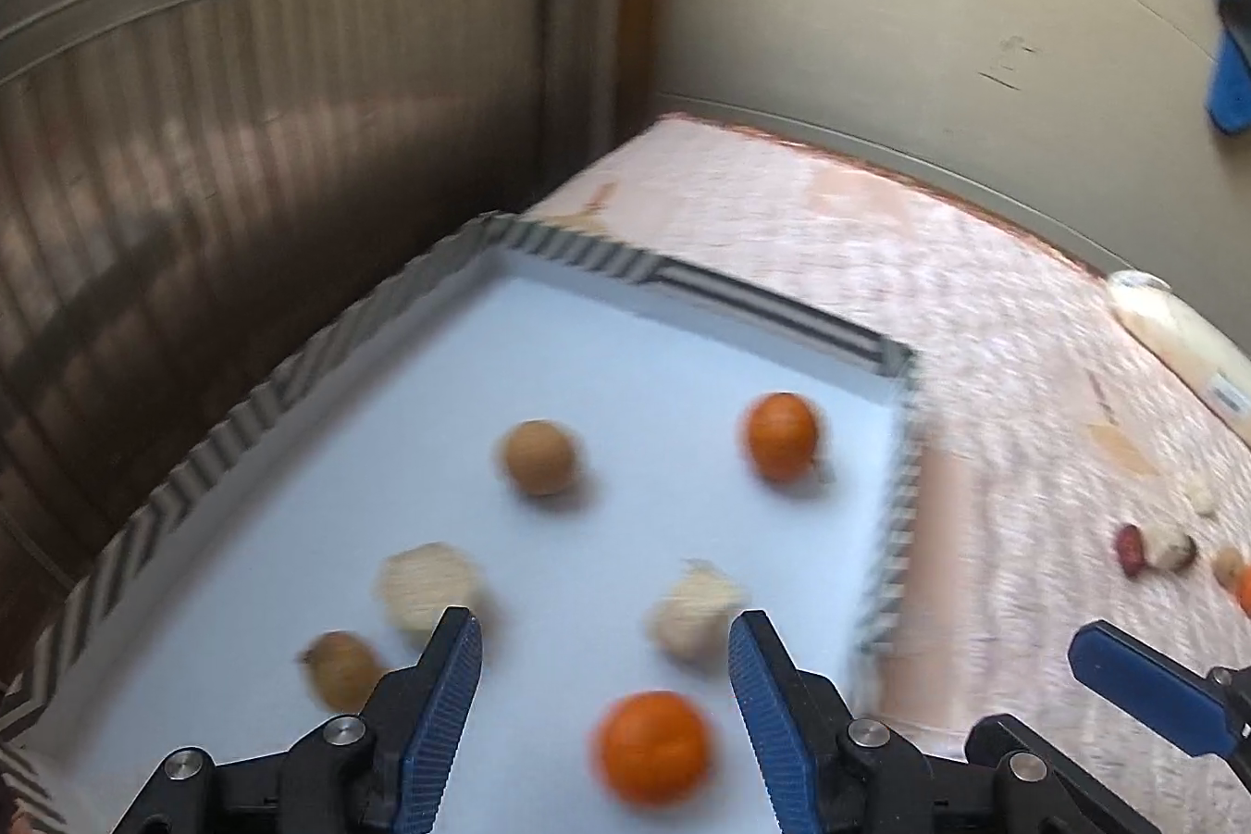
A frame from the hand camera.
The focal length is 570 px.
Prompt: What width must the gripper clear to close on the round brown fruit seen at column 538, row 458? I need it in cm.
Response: 2.6 centimeters

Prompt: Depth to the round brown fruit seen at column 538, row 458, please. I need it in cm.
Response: 18.7 centimeters

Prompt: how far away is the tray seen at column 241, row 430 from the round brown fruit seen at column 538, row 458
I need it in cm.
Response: 11.4 centimeters

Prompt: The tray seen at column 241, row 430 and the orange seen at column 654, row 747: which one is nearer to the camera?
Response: The orange

